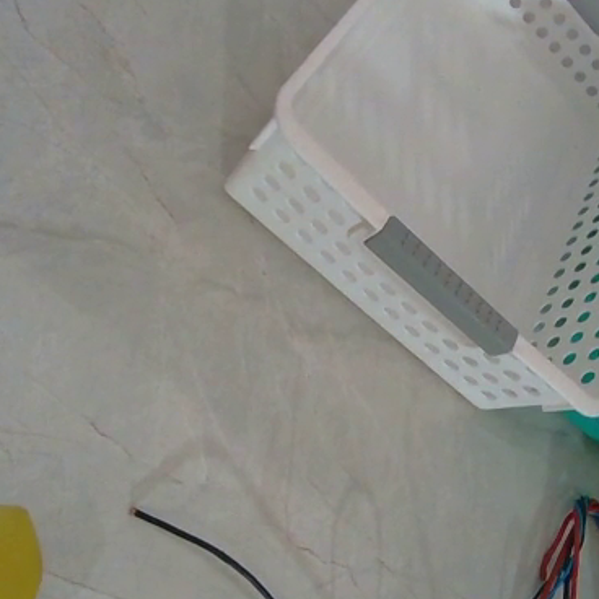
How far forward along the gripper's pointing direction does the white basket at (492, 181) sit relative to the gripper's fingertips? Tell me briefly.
About 34.4 cm.
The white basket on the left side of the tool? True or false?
False
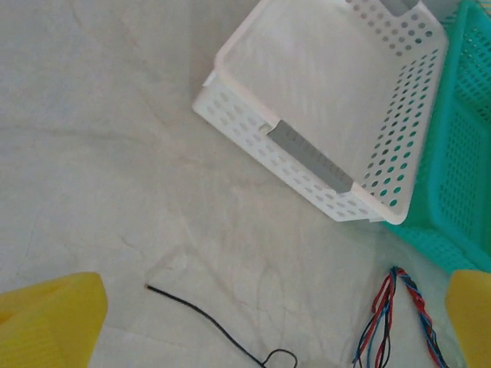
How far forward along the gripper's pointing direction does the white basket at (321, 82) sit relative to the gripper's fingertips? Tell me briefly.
About 33.7 cm.
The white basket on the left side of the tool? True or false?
False
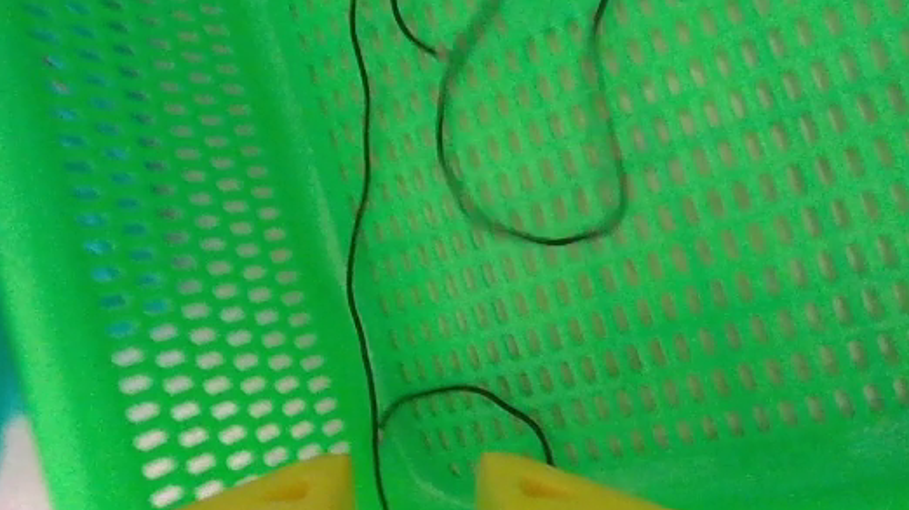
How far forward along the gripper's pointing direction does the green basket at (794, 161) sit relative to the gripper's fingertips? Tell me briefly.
About 9.8 cm.
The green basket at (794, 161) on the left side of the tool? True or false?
False
